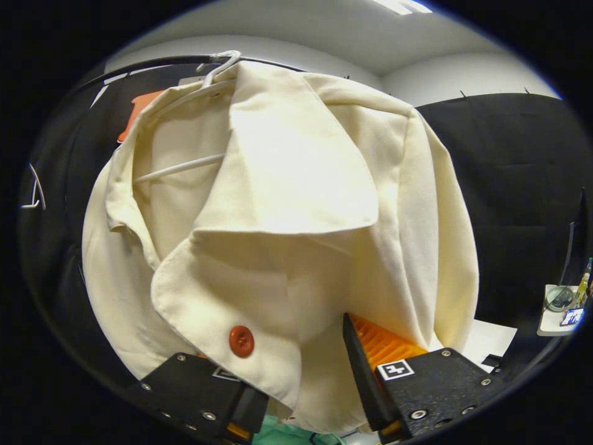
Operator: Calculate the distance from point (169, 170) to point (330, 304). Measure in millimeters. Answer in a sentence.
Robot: A string stretched from point (169, 170) to point (330, 304) would measure 177 mm.
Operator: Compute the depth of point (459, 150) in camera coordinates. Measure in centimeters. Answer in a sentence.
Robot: From the viewpoint of this photo, point (459, 150) is 84 cm away.
